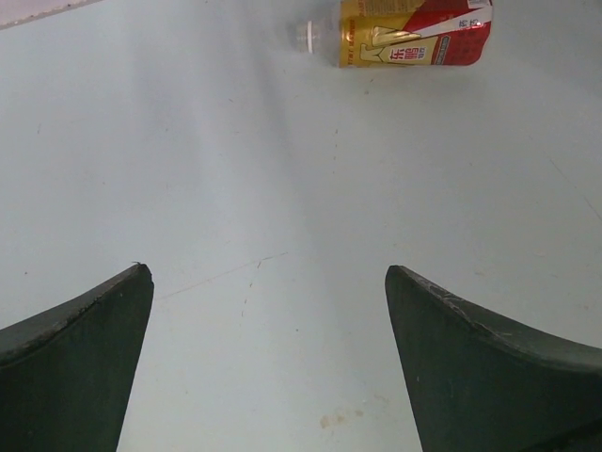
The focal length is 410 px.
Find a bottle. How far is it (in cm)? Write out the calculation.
Pixel: (370, 33)
Edge pixels: (295, 33), (489, 33)
Size in pixels = 489 − 295 = 194 px
Actual size ≈ 18.3 cm
Depth = focal length × actual size ÷ size in pixels = 410 × 18.3 ÷ 194 = 38.7 cm
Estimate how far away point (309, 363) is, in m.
0.337
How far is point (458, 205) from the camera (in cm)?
37.0
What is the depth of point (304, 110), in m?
0.423
